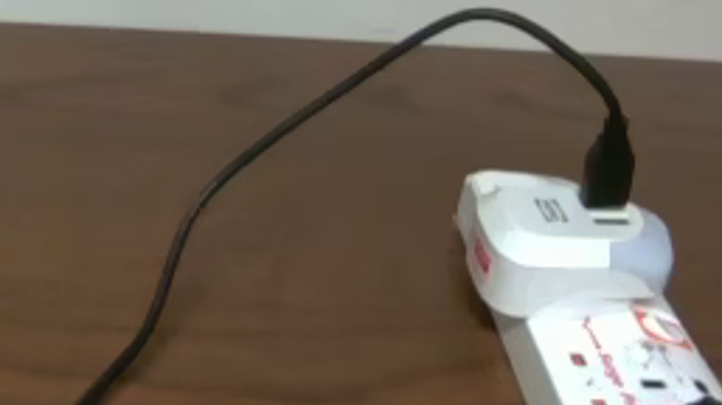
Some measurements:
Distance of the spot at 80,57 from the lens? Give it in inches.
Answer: roughly 21.8 in
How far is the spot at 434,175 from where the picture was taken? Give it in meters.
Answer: roughly 0.486 m
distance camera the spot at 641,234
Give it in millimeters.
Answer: roughly 366 mm
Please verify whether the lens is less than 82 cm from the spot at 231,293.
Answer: yes
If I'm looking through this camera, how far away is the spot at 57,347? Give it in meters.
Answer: roughly 0.337 m
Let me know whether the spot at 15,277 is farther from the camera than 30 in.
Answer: no
